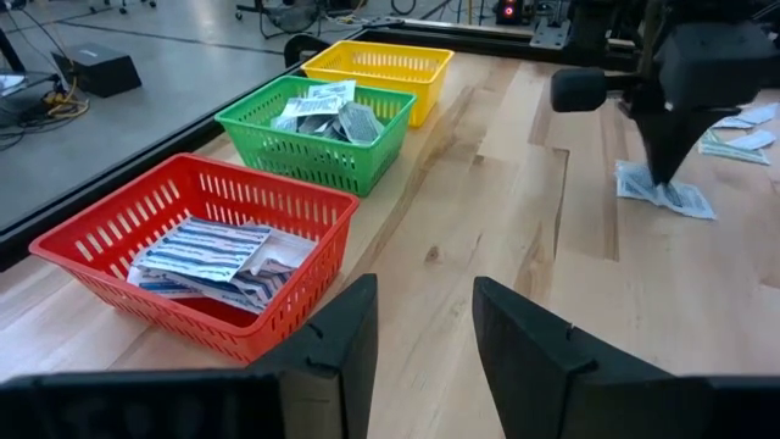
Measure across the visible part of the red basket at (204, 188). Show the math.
True size ≈ 15.2 cm
Edge pixels: (106, 197), (325, 290)
Apparent size = √((325 - 106)² + (290 - 197)²) = 238 px
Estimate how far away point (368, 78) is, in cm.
41.7
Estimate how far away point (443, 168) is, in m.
0.383
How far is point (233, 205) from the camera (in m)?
0.292
